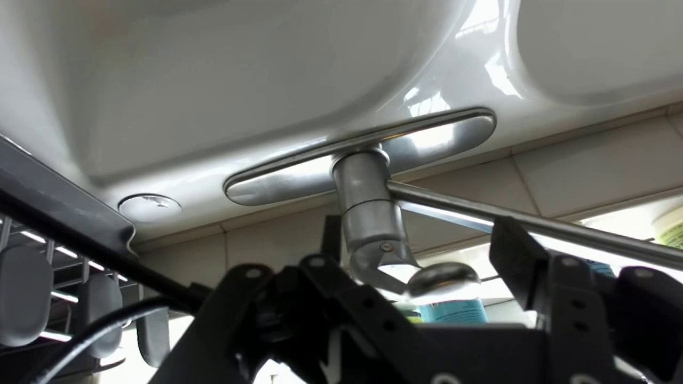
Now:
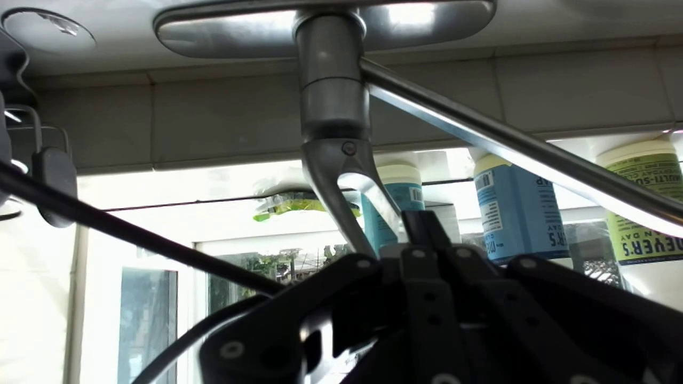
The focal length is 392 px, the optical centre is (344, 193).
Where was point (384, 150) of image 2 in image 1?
[430, 254]
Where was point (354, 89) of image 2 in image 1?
[386, 208]
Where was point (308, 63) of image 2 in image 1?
[344, 193]
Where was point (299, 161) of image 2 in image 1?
hidden
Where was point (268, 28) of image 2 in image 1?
[310, 172]
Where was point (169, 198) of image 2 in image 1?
hidden
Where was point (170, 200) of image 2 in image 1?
hidden
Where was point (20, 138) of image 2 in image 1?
[127, 294]
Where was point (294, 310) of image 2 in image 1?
on the gripper
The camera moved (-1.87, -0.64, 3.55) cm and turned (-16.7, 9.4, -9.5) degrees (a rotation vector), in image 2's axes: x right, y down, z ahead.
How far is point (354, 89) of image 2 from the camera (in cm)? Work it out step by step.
Match in image 1: (386, 208)
Lens distortion: small
Corrected for the turn = (386, 208) rotated by (16.7, -9.4, 9.5) degrees = (328, 94)
Shift in x = 328 - 354 = -26 px
Pixels from centre = 328 - 344 = -16 px
Depth = (focal length * move right - pixels from centre * move ahead) / shift = (392 * (-1.87) - (-16) * 3.55) / (-26) = (-733.04 - (-56.8)) / (-26) = -676.24 / (-26) = 26.0 cm
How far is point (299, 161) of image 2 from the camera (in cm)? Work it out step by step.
Match in image 1: hidden, so can't triangulate
Depth by eye ≈ 33.7 cm
